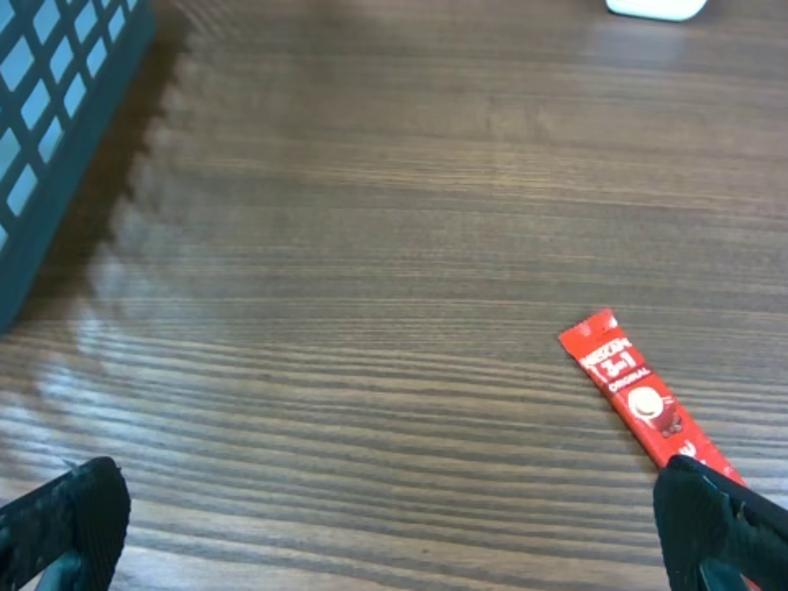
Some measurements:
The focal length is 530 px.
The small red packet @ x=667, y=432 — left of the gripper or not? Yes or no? No.
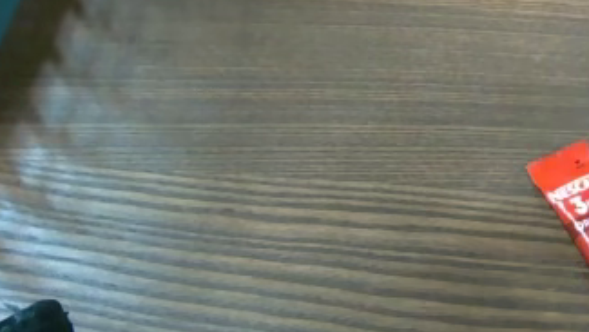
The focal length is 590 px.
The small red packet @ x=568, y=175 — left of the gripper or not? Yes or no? No.
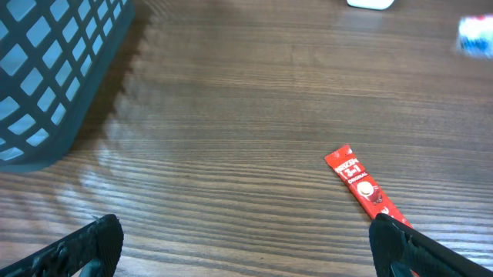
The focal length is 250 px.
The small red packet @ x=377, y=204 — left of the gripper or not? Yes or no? No.
